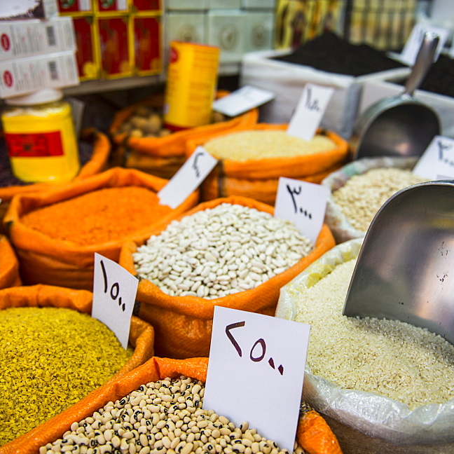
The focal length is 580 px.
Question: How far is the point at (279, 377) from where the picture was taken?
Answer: 558 mm

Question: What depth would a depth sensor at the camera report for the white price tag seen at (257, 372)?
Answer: 570 mm

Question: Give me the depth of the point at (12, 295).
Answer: 760 mm

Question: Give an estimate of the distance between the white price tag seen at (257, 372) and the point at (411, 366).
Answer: 168 mm

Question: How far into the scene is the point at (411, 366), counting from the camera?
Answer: 610 mm

